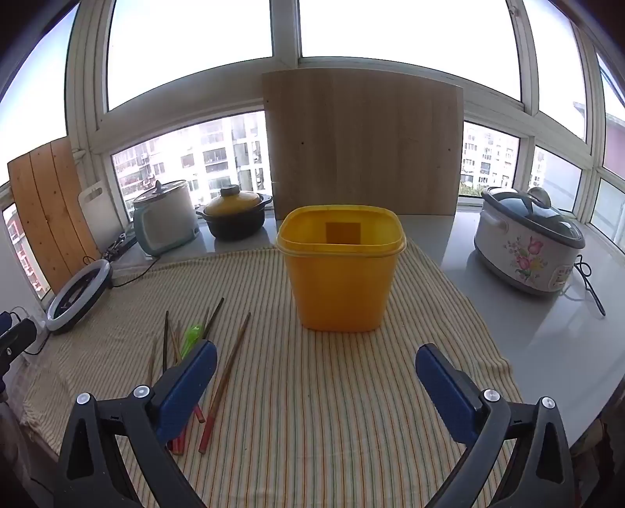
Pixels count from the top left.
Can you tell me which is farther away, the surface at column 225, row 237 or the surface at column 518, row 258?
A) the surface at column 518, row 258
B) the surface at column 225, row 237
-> B
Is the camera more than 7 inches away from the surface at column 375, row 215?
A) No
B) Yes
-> B
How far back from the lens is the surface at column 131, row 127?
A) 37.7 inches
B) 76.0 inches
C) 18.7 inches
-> C
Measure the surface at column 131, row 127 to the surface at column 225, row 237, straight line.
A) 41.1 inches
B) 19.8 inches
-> B
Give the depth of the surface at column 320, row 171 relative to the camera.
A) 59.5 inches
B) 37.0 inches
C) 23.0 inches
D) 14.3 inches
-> C
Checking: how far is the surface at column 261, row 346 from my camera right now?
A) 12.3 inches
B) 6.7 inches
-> A
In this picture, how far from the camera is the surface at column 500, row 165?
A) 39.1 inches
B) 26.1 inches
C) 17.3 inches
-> B
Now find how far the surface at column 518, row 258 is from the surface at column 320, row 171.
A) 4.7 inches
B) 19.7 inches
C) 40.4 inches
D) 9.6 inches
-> B
